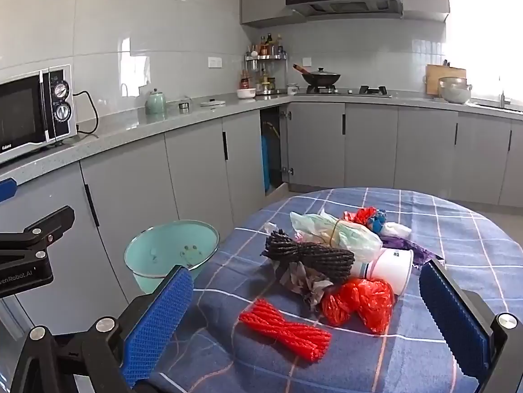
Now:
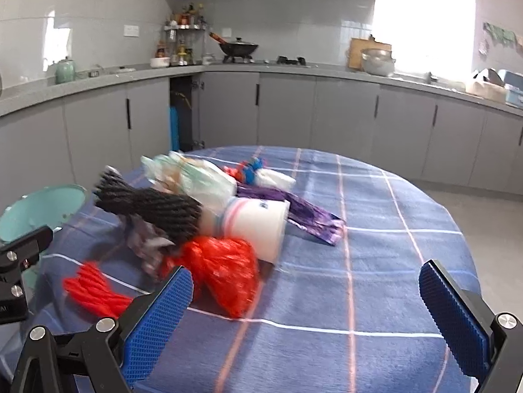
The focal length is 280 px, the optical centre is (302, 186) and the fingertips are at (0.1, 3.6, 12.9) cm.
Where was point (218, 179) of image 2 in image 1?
[367, 237]
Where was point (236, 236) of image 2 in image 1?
[376, 277]
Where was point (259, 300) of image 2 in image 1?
[391, 322]
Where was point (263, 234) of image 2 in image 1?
[396, 275]
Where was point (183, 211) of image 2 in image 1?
[344, 262]
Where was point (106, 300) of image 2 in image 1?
[287, 328]
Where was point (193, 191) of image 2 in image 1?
[351, 246]
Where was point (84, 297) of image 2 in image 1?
[264, 326]
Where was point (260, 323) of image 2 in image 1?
[395, 337]
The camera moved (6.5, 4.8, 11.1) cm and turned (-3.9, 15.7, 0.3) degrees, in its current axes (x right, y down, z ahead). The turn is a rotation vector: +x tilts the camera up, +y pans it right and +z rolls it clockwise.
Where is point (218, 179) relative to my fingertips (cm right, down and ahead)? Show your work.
In image 1: (367, 237)
Lens distortion: too large to triangulate
Depth by eye ≈ 24.5 cm
Right of the camera ≈ -7.6 cm
Down from the camera ≈ -0.7 cm
From the fingertips = (right, down, depth) - fingertips = (-7.6, -0.7, 24.5) - (0.1, 3.6, 12.9) = (-7.7, -4.3, 11.6) cm
Would closing now pinch that exact spot? no
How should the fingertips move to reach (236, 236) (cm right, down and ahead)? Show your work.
In image 1: (376, 277)
Lens distortion: too large to triangulate
Depth by eye ≈ 26.4 cm
Right of the camera ≈ -6.4 cm
Down from the camera ≈ 4.9 cm
From the fingertips = (right, down, depth) - fingertips = (-6.4, 4.9, 26.4) - (0.1, 3.6, 12.9) = (-6.5, 1.3, 13.5) cm
Would closing now pinch that exact spot? no
